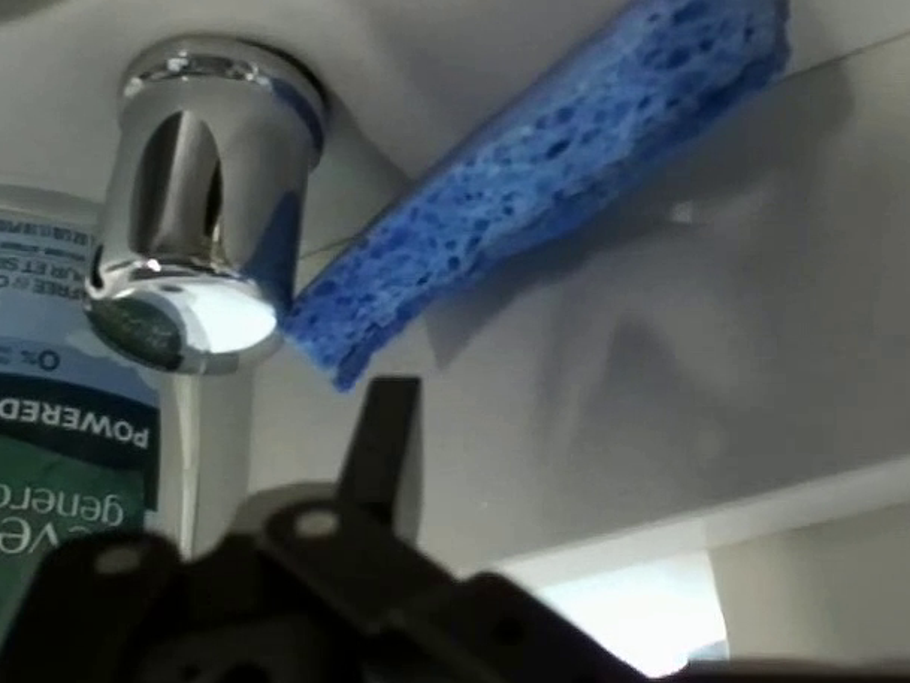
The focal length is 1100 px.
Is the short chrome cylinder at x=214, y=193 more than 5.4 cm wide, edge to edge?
Nope.
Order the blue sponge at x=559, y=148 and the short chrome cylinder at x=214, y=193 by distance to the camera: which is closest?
The blue sponge.
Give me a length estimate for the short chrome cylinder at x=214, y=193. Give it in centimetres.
7.3 cm.
